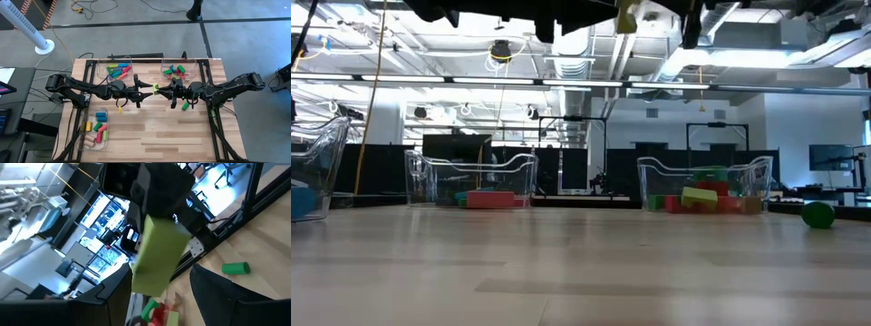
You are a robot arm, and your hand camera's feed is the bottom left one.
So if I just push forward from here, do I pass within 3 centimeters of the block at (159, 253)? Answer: yes
